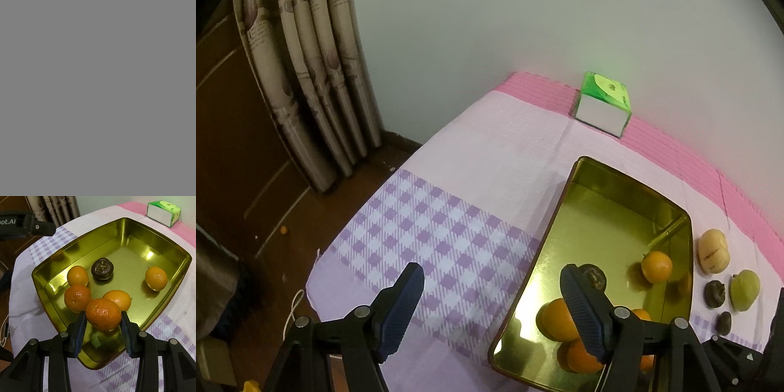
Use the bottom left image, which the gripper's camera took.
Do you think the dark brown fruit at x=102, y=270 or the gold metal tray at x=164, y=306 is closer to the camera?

The gold metal tray

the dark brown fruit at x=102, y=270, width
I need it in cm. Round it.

4 cm

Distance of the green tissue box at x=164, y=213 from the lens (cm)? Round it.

23 cm

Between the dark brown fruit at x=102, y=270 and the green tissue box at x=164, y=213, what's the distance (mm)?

278 mm

